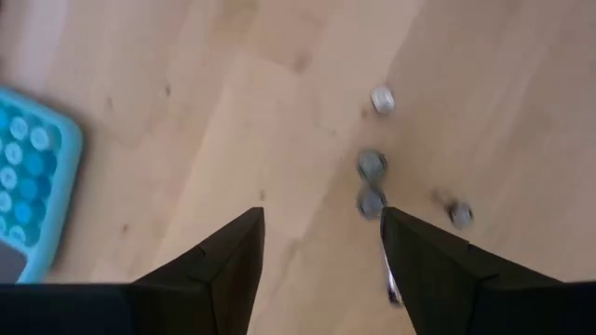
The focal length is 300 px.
depth from camera for the spot at [399, 238]
(in meters) Leave out the unit.
0.092
what is distance between the spot at [489, 146] and the spot at [157, 283]
(in meters) Leave out the unit.
0.177
Which of the spot at [220, 126] or the spot at [489, 146] is the shorter distance from the camera?
spot at [489, 146]
depth of the spot at [107, 238]
(in meters) Leave out the unit.
0.231
